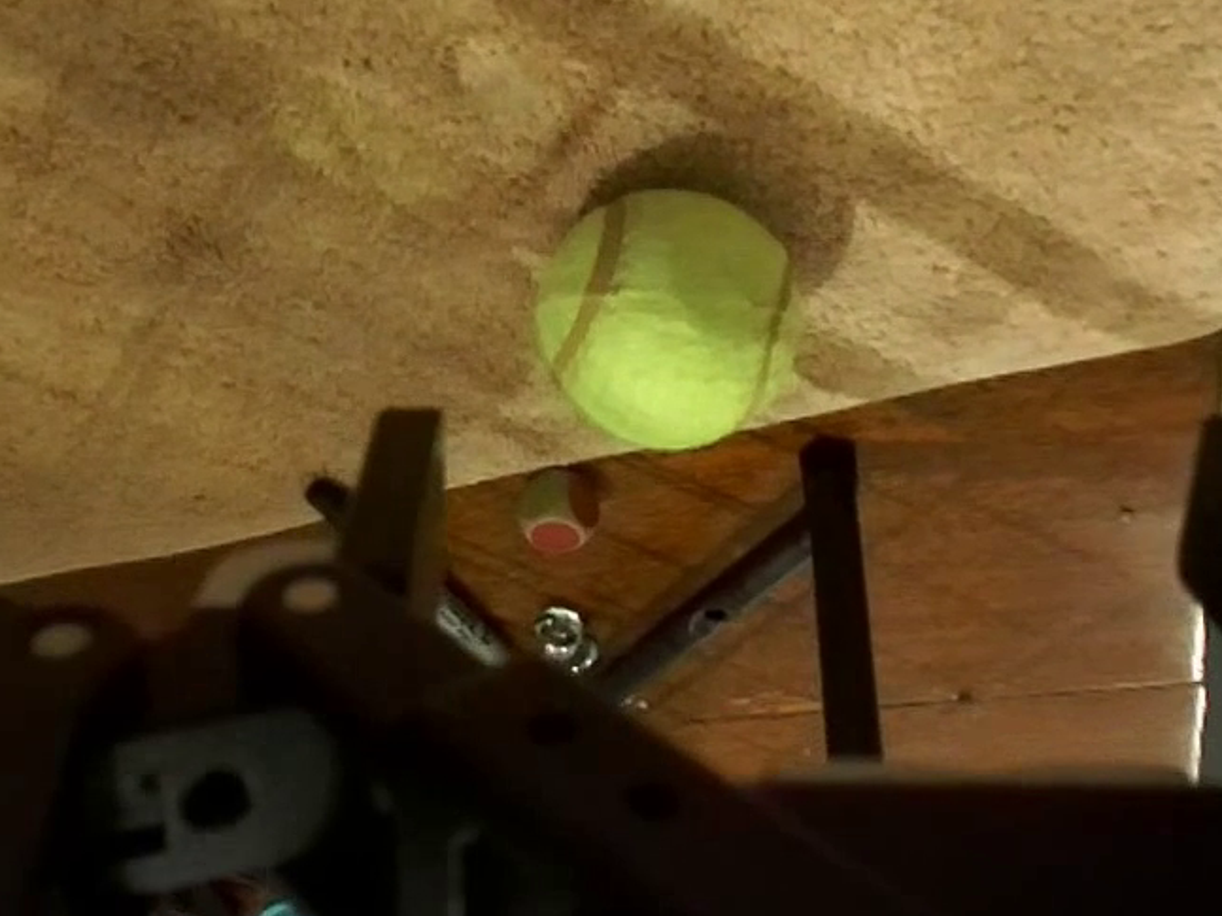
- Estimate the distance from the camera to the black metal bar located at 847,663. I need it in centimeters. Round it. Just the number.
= 37
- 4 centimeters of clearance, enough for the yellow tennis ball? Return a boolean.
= false
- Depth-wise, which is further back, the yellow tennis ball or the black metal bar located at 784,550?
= black metal bar
